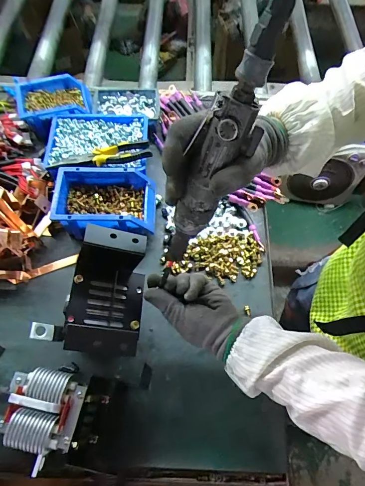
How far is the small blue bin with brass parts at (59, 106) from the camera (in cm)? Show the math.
Opposite edges: (16, 108), (92, 108)
Physical size: about 16.9 cm
Size in pixels = 92 - 16 = 76 px
Focal length: about 330 px
Distance from the camera = focal length * physical size / size in pixels = 330 * 16.9 / 76 = 73.4 cm
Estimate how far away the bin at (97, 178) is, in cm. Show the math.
Opposite edges: (51, 203), (155, 203)
Physical size: about 19.6 cm
Size in pixels = 155 - 51 = 104 px
Distance from the camera = focal length * physical size / size in pixels = 330 * 19.6 / 104 = 62.2 cm
